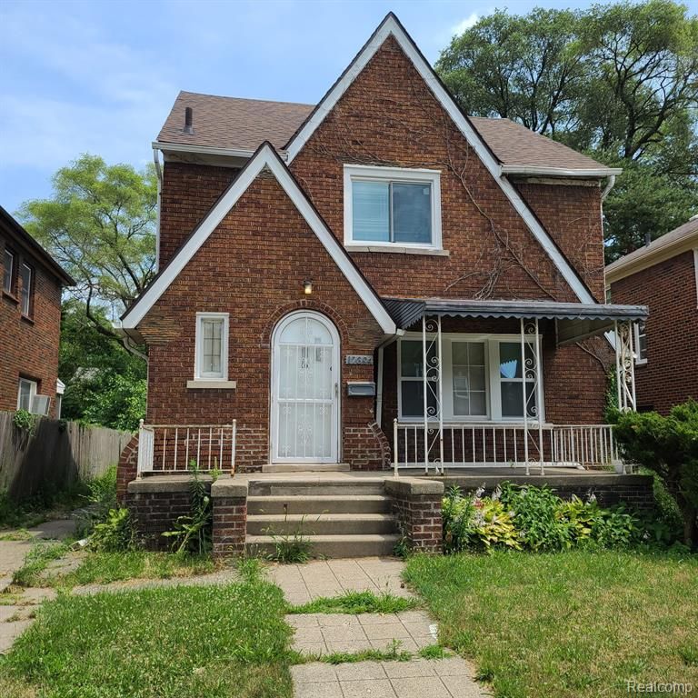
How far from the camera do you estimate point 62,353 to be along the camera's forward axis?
3484 cm

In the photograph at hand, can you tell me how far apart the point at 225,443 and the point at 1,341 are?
361 inches

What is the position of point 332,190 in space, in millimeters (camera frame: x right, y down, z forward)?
(-311, -2935, 12133)

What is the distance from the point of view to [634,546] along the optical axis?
26.9 feet

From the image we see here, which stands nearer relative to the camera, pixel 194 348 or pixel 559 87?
pixel 194 348

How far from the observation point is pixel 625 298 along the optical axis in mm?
20594

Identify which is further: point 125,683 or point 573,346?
point 573,346

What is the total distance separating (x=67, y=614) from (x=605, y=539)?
6.31 metres

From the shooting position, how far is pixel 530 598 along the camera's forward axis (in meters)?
5.73

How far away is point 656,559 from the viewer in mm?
7504

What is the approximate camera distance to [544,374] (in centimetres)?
1238

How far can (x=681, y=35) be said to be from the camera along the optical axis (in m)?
29.9

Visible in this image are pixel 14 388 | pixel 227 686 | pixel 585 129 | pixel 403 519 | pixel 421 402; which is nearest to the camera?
pixel 227 686

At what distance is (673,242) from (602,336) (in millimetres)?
7100

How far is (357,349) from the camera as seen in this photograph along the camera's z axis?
1034 cm

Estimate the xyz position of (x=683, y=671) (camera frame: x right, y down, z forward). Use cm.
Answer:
(214, 206, 419)

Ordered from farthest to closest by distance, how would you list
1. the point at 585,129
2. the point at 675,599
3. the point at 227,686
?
the point at 585,129 > the point at 675,599 > the point at 227,686

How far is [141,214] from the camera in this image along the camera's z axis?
3553 centimetres

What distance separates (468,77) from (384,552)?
3213 cm

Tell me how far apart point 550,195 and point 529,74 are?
24827 millimetres

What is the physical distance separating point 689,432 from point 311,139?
8.11 metres

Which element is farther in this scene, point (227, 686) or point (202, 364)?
point (202, 364)

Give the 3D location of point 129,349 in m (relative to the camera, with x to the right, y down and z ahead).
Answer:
(-4.09, 0.01, 12.23)
